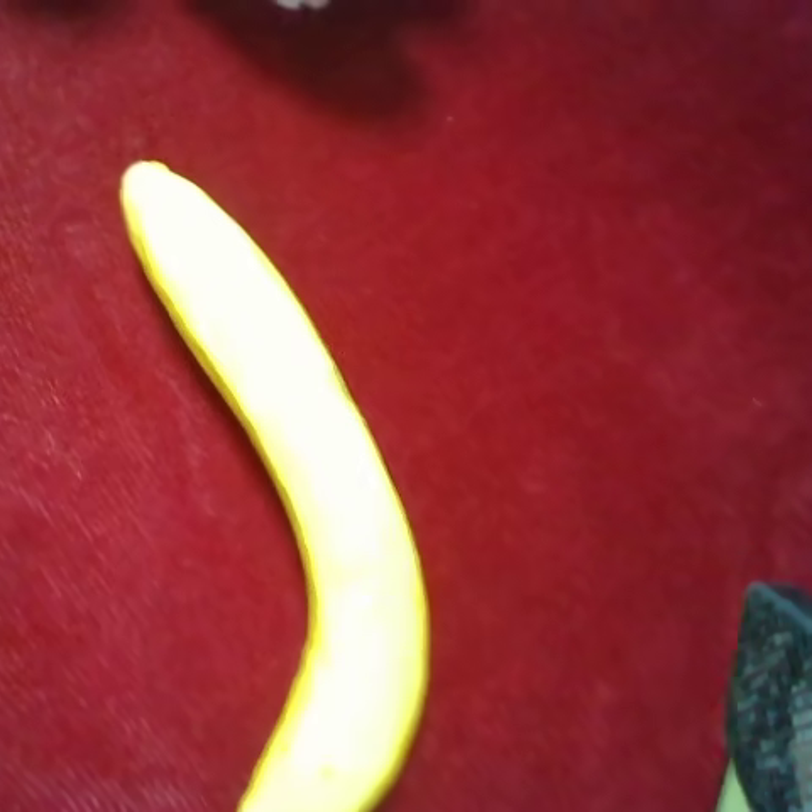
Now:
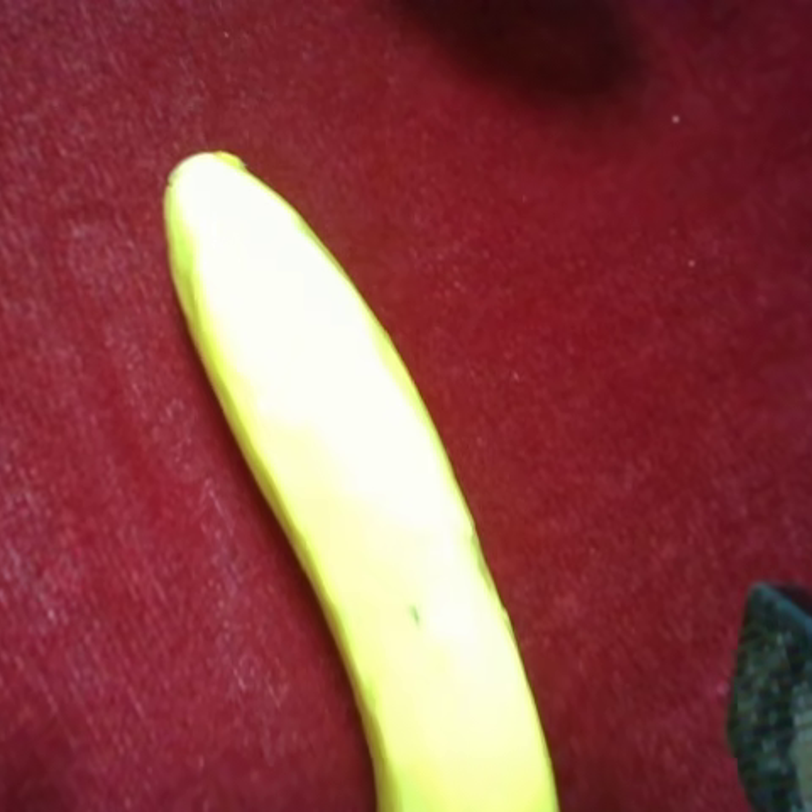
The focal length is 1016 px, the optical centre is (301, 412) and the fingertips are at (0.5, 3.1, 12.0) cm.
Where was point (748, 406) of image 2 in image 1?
[527, 297]
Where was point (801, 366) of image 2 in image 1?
[560, 267]
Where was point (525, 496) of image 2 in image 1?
[384, 370]
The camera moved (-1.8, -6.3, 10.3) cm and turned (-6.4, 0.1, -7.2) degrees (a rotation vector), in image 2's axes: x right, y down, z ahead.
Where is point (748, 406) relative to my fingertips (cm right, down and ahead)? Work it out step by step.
Same point in image 1: (527, 297)
Lens distortion: small
Corrected for the turn = (527, 297) rotated by (6.4, -0.1, 7.2) degrees = (549, 210)
Disparity in x = 549 − 748 = -199 px
Pixels from centre = 549 − 301 = 248 px
Depth = (focal length × move right − pixels from centre × move ahead) ÷ disparity = (1016 × (-1.8) − 248 × 10.3) ÷ (-199) = (-1828.8 − 2554.4) ÷ (-199) = -4383.2 ÷ (-199) = 22.0 cm
Right of the camera = (x − centre x) × depth ÷ focal length = (748 − 301) × 22.0 ÷ 1016 = 9.7 cm
Down from the camera = (y − centre y) × depth ÷ focal length = (406 − 412) × 22.0 ÷ 1016 = -0.1 cm
Offset = (right, down, depth) − fingertips = (9.7, -0.1, 22.0) − (0.5, 3.1, 12.0) = (9.2, -3.2, 10.0) cm
Between the fingers? no
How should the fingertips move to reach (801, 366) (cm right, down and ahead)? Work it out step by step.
Same point in image 1: (560, 267)
Lens distortion: small
Corrected for the turn = (560, 267) rotated by (6.4, -0.1, 7.2) degrees = (587, 184)
Disparity in x = 587 − 801 = -214 px
Pixels from centre = 587 − 301 = 286 px
Depth = (focal length × move right − pixels from centre × move ahead) ÷ disparity = (1016 × (-1.8) − 286 × 10.3) ÷ (-214) = (-1828.8 − 2945.8) ÷ (-214) = -4774.6 ÷ (-214) = 22.3 cm
Right of the camera ≈ 10.8 cm
Down from the camera ≈ -1.0 cm
Offset = (right, down, depth) − fingertips = (10.8, -1.0, 22.3) − (0.5, 3.1, 12.0) = (10.3, -4.1, 10.3) cm
Between the fingers? no
